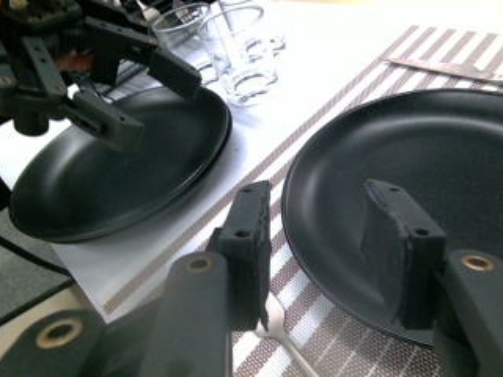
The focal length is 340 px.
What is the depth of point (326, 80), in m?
0.385
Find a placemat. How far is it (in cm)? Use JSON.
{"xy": [346, 349], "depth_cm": 18.8}
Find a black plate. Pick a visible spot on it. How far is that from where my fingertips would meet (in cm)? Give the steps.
Where the fingertips would meet: at (315, 207), depth: about 11.2 cm
Black plate: at (88, 189), depth: about 32.1 cm
Ahead = object depth - fingertip depth = 32.1 - 11.2 = 20.9 cm
Right of the fingertips: about -19.8 cm
Down from the fingertips: about -0.5 cm
Total distance = sqrt(ahead^2 + right^2 + down^2) = sqrt(20.9^2 + (-19.8)^2 + (-0.5)^2) = 28.8 cm
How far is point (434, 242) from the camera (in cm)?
7.6
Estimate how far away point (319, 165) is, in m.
0.270
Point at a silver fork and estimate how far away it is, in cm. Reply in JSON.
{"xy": [275, 333], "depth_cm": 20.2}
